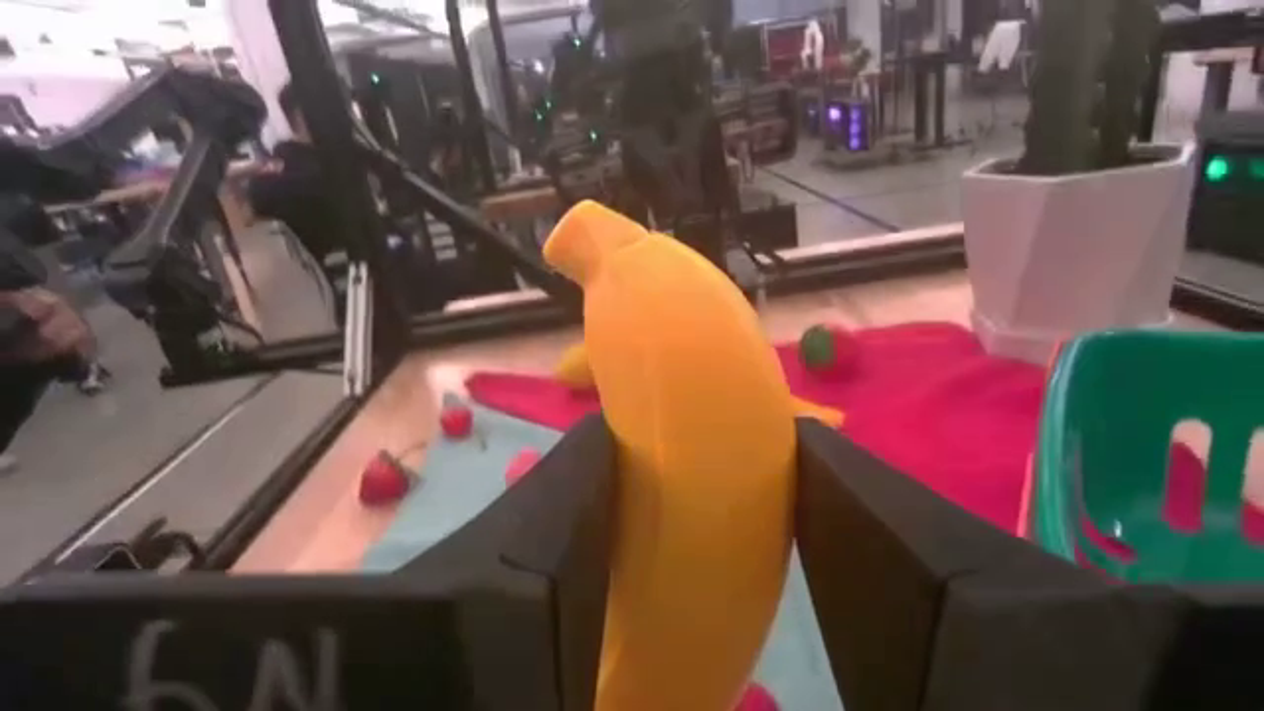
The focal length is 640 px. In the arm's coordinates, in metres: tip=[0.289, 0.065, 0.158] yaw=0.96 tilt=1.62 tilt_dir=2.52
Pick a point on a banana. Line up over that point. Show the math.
Banana: pixel (682, 445)
Spot straight below the gripper: (691, 461)
Offset right in the image ~ -0.001 m
Offset up in the image ~ -0.014 m (measured in the arm's xy plane; from this camera angle, the point appears above the landing spot)
Image right, in the arm's axes = (cos(yaw), sin(yaw)) = (cos(0.96), sin(0.96)) = (0.574, 0.819)
Image up, in the arm's axes = (-sin(yaw), cos(yaw)) = (-0.819, 0.574)
Move = offset right * image right + offset up * image up = -0.001 * (0.574, 0.819) + (-0.014) * (-0.819, 0.574) = (0.011, -0.009) m
Goal = tip + move = (0.289, 0.065) + (0.011, -0.009) = (0.300, 0.056) m
Distance to move = sqrt(0.011**2 + (-0.009)**2) = 0.014 m
Lined up before the move (within 0.02 m)? 0.014 < 0.02, so yes
